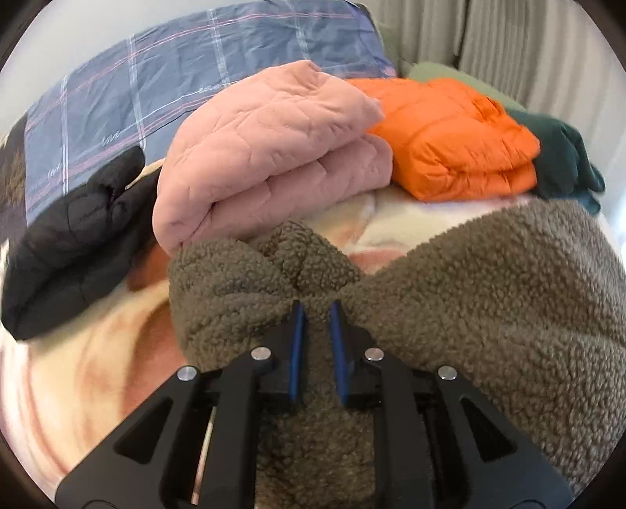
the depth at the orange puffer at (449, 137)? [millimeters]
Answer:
About 193 millimeters
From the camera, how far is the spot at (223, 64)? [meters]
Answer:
About 0.591 meters
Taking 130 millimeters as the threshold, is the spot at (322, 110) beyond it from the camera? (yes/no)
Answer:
Yes
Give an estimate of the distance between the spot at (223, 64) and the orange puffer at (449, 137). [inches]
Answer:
About 30.7 inches
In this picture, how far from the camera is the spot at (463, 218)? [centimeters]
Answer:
About 20.2 centimeters
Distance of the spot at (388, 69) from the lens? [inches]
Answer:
About 31.2 inches
